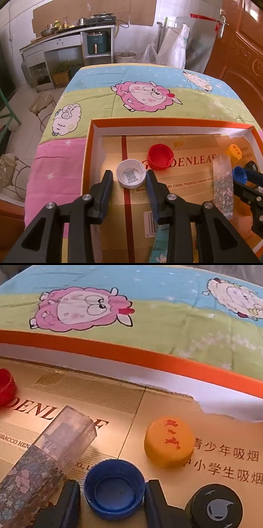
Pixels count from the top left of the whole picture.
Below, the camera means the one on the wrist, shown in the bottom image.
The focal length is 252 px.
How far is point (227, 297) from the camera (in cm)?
26.4
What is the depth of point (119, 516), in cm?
11.5
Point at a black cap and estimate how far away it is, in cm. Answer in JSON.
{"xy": [216, 512], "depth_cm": 10.9}
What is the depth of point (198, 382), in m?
0.15
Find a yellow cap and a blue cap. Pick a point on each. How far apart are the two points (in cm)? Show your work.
Yellow cap: pixel (168, 442), depth ≈ 13.7 cm
Blue cap: pixel (114, 495), depth ≈ 12.5 cm
Gap in the image plane ≈ 4.0 cm
Depth gap = 13.7 − 12.5 = 1.2 cm
Straight-line distance = √(gap in the image plane² + depth gap²) = √(4.0² + 1.2²) = 4.2 cm
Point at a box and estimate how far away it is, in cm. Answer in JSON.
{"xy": [118, 359], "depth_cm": 16.5}
